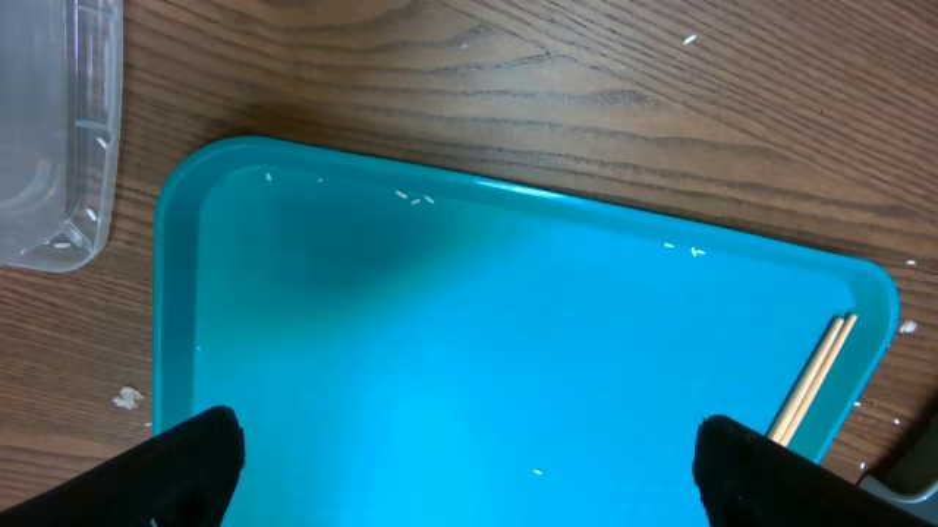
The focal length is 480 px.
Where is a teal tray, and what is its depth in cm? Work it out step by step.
Position in the image: (474, 350)
Opposite edges: (156, 332), (893, 332)
Size in the image = 893 - 156 = 737 px
Actual size: about 41.8 cm
Distance from the camera = focal length * actual size / size in the image = 480 * 41.8 / 737 = 27.2 cm
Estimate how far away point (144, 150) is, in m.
0.221
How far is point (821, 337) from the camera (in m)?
0.297
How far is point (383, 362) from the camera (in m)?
0.271
